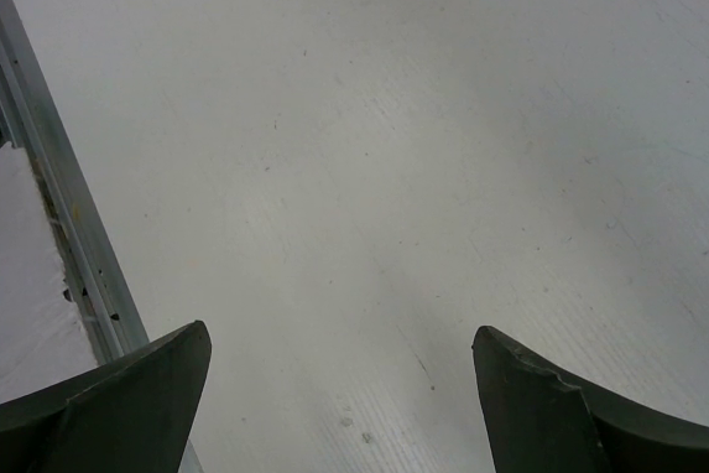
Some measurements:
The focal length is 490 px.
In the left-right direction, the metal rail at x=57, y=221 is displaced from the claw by 243 mm to the left.
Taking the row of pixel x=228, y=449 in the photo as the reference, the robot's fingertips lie above it.
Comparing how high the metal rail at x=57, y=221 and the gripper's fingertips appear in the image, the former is higher.
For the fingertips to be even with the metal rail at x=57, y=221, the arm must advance 204 mm.
